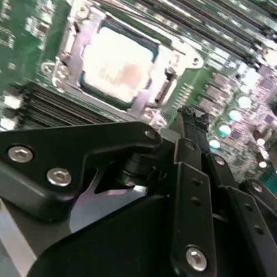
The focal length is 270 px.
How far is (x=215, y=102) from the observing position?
0.199 metres

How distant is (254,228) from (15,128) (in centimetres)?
19.9

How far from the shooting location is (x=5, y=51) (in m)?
0.208

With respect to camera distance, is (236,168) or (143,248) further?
(236,168)

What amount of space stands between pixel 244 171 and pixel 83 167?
0.598 feet

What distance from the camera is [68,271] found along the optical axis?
0.182ft

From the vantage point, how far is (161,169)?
4.38 inches

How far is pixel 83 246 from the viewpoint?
0.062 m

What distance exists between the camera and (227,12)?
167 millimetres

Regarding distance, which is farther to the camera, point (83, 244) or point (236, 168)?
point (236, 168)

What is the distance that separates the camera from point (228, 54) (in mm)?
180

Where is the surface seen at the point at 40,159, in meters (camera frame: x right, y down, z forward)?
(-0.027, 0.006, 0.076)

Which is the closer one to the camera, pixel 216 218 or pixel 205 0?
pixel 216 218

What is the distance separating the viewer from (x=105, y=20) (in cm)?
17.9

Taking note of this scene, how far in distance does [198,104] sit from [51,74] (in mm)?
113

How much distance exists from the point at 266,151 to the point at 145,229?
0.175 meters

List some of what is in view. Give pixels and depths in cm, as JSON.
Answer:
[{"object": "cpu", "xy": [115, 68], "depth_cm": 19.2}]

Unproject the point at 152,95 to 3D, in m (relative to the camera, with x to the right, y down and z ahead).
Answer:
(0.010, -0.032, 0.199)
